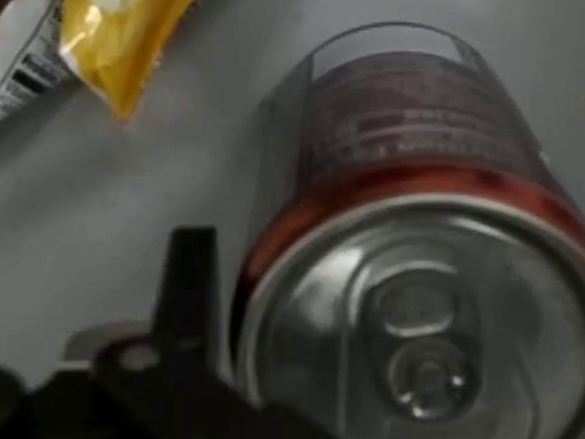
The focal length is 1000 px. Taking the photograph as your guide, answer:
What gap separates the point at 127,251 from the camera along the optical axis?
252mm

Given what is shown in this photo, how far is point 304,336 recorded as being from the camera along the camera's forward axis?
14.8 cm

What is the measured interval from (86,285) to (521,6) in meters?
0.128

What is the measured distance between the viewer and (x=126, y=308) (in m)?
0.259

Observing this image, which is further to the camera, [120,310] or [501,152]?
[120,310]

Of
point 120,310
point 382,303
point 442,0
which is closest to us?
point 382,303

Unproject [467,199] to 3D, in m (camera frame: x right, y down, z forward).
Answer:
(0.024, -0.003, 0.138)

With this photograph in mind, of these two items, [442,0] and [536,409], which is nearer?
[536,409]

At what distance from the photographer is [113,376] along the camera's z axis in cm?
11.1

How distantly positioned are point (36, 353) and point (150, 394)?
17.0cm

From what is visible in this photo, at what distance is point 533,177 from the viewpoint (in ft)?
0.477

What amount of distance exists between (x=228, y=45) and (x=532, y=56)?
0.226 feet

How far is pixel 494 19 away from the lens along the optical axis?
22.0cm

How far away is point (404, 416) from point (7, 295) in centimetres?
14.2

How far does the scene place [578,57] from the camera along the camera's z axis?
21.9 cm

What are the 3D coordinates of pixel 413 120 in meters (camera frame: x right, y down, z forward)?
(0.019, -0.016, 0.157)

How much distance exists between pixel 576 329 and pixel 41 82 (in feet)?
0.422

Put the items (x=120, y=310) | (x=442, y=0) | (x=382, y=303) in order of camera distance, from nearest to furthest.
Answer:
(x=382, y=303) < (x=442, y=0) < (x=120, y=310)

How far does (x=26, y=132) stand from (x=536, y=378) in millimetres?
144

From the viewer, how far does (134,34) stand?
16.7 cm

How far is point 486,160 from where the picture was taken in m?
0.145

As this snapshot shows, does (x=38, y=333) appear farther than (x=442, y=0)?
Yes

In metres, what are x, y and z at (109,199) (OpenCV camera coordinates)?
(-0.046, -0.005, 0.247)
